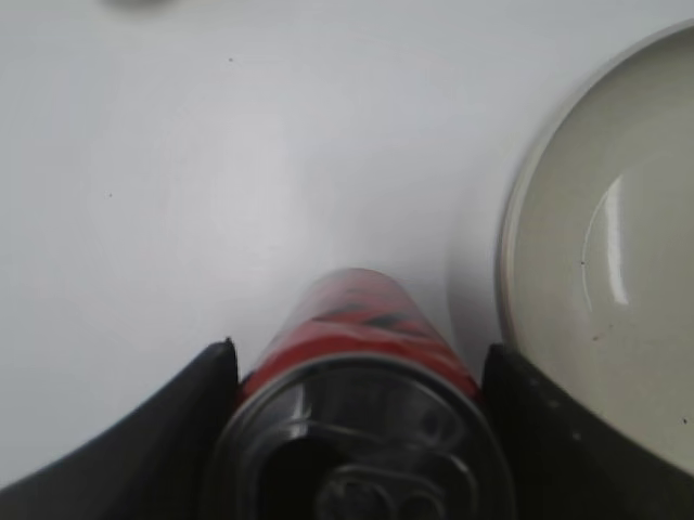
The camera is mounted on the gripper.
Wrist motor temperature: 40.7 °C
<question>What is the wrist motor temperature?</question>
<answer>The wrist motor temperature is 40.7 °C.</answer>
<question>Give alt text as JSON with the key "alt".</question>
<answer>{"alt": "A red can near a gripper, beside a cream plate on a white surface"}</answer>
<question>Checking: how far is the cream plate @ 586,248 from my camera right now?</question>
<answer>around 23.0 centimetres</answer>
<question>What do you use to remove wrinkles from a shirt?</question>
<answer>An iron or a steamer</answer>
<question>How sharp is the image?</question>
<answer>Somewhat soft and blurry</answer>
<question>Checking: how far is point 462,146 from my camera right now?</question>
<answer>around 23.2 centimetres</answer>
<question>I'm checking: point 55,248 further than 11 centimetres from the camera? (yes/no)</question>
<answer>yes</answer>
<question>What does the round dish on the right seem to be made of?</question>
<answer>It seems to be made of glazed ceramic or a similar glossy material.</answer>
